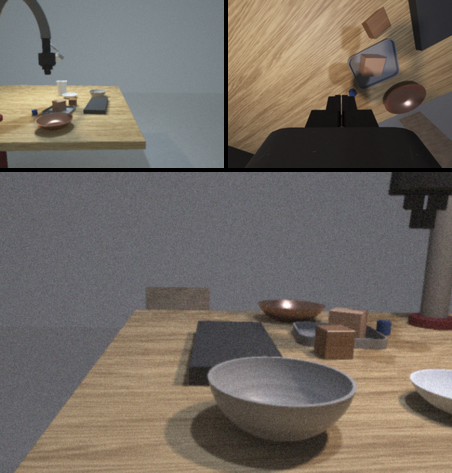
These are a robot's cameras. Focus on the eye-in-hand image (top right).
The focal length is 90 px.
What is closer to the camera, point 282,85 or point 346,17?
point 346,17

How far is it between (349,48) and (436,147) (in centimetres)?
207.1

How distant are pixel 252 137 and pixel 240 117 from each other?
161 millimetres

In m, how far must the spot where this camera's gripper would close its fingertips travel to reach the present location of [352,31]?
0.196

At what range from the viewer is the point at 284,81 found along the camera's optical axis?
0.287 meters

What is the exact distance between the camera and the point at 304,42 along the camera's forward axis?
9.08 inches

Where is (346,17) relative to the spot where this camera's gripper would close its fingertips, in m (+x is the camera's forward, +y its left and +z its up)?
(0.100, -0.015, 0.181)

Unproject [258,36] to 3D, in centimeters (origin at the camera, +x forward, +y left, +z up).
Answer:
(22.0, 20.8, 12.0)

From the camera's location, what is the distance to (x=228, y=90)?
11.63 inches

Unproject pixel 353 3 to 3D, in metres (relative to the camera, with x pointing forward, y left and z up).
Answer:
(0.194, -0.031, 0.180)

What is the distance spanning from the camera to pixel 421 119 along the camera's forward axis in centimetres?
164.7

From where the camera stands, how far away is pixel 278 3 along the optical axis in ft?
0.622

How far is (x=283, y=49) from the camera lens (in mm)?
237

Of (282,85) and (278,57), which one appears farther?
(282,85)

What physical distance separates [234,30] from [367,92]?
41.0 centimetres

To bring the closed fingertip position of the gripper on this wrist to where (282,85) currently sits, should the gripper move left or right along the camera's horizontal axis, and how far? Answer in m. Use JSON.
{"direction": "left", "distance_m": 0.196}

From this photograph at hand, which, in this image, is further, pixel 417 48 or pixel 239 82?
pixel 239 82

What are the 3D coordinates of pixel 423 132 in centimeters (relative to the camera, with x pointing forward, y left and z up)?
(150.4, -145.4, -83.5)

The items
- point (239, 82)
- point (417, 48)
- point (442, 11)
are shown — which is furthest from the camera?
point (239, 82)

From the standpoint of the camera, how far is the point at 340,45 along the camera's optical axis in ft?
0.778

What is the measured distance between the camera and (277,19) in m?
0.204

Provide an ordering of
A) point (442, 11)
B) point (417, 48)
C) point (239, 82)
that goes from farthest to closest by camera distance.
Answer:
point (239, 82), point (417, 48), point (442, 11)

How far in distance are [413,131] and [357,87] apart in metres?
2.010

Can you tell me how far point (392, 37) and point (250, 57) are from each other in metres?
0.393

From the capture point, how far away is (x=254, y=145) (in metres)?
0.476

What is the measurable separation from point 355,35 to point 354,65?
79mm
